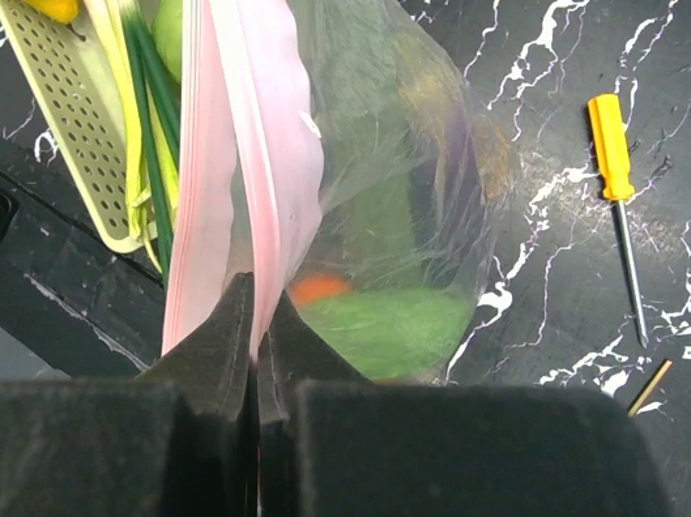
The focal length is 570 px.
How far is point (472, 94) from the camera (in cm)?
40.0
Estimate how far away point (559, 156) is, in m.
0.382
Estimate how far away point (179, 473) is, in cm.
3.4
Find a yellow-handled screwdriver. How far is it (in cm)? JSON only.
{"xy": [613, 154], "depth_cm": 35.9}
